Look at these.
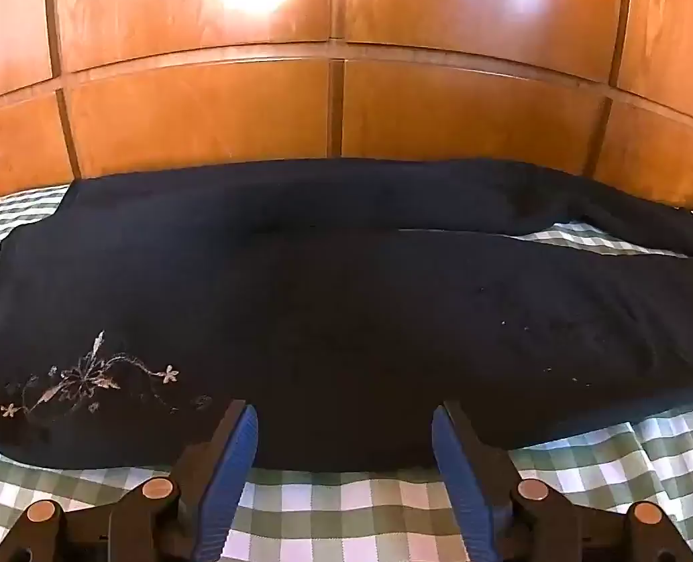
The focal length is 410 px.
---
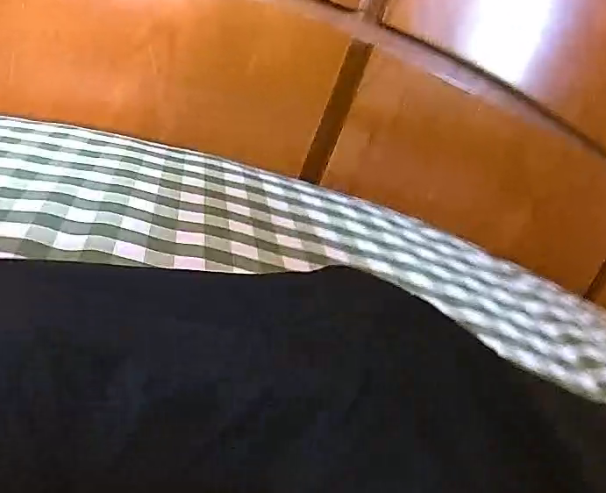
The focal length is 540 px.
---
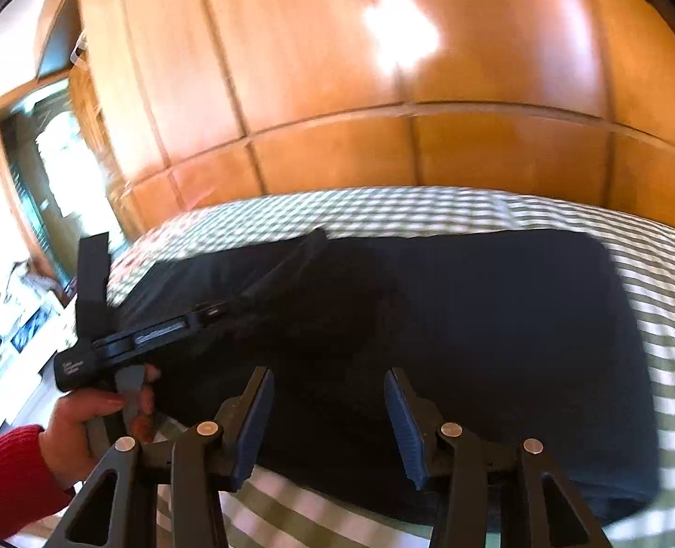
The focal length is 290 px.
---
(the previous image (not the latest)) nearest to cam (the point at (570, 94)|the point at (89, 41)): the point at (89, 41)
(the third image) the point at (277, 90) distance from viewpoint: 50.8 centimetres
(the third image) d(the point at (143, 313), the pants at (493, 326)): 39.5 centimetres
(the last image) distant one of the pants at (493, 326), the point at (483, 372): the pants at (493, 326)
